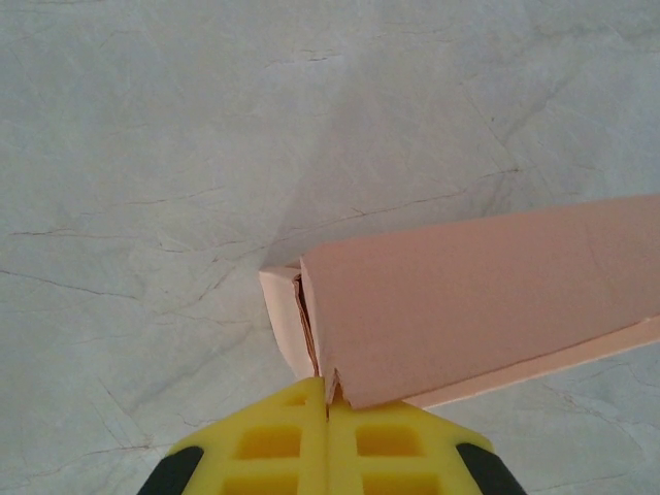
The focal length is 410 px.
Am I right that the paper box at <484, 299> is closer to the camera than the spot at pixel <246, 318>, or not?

yes

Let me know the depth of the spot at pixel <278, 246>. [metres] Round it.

0.20

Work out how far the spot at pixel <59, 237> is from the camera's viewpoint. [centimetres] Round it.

17

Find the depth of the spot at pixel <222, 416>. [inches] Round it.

7

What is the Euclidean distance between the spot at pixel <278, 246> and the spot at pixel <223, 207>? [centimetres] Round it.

3

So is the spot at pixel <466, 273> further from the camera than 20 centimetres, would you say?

no

